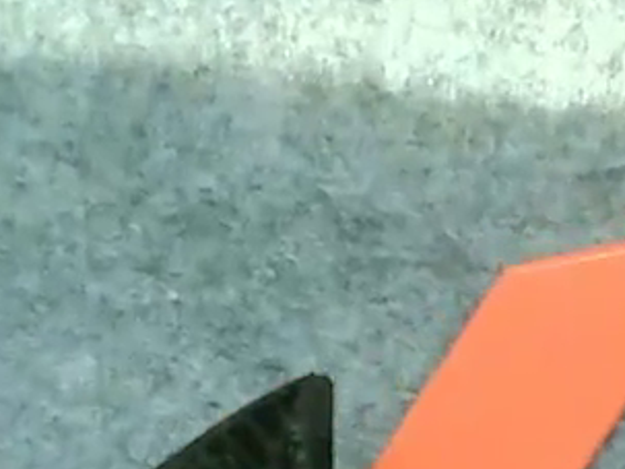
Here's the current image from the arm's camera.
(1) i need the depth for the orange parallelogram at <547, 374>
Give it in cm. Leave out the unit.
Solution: 13.0
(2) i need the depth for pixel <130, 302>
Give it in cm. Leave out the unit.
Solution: 15.5
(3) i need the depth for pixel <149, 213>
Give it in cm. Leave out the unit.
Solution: 15.4
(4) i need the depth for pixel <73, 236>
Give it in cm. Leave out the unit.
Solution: 15.8
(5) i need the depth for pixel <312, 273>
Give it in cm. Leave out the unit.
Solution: 14.8
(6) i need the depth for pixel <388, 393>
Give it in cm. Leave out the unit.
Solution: 14.5
